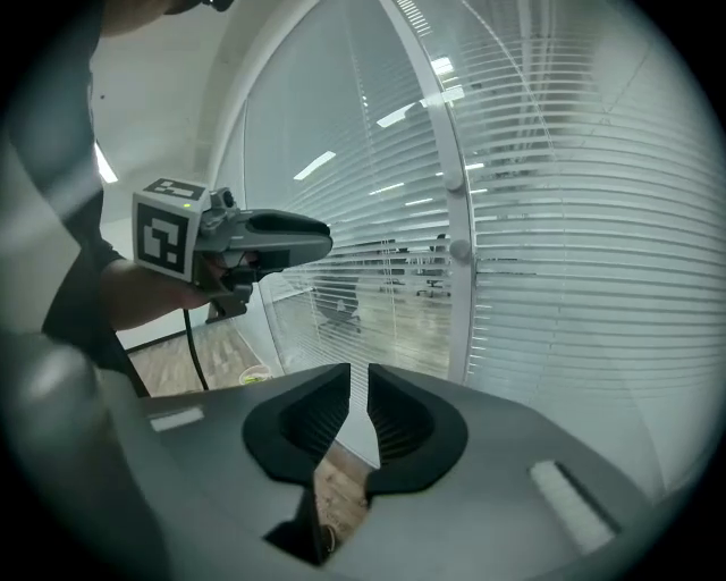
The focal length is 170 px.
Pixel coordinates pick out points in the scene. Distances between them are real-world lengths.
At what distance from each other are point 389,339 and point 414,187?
32.3cm

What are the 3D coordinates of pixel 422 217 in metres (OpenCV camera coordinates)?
(0.105, -0.124, 0.282)

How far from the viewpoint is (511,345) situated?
231 millimetres

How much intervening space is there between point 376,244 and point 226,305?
28.6 centimetres

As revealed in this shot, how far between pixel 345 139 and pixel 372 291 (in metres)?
0.370

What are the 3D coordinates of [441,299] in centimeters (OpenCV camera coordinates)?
(14.4, 2.2, 29.6)

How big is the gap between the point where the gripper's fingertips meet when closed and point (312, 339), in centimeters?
54.9

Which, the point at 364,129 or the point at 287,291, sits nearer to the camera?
the point at 364,129

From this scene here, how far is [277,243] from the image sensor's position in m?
0.140

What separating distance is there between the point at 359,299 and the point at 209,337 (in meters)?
2.544

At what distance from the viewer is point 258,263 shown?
0.142m

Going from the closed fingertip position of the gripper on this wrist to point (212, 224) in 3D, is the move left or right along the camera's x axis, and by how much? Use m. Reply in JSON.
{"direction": "left", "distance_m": 0.136}

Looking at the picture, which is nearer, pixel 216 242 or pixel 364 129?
pixel 216 242

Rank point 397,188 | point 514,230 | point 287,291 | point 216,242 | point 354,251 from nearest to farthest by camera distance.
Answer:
point 216,242 → point 514,230 → point 397,188 → point 354,251 → point 287,291

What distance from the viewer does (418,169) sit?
26.4cm

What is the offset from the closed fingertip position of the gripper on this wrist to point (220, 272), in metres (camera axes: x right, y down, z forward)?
(-0.122, -0.066, 0.022)

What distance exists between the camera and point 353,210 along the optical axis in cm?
37.0

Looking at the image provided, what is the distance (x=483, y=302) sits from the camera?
0.257m

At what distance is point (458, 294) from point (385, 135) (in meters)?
0.342

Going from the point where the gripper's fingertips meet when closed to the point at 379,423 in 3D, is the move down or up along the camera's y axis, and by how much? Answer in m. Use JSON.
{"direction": "down", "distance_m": 0.032}

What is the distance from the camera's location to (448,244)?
0.888 feet

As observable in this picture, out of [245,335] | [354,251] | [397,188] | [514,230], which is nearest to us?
[514,230]

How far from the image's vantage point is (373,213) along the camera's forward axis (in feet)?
1.115

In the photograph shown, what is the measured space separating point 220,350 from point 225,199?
2169 millimetres

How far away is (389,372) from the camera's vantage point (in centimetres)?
9.3

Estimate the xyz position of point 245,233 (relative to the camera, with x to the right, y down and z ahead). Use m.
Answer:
(-0.109, -0.050, 0.136)
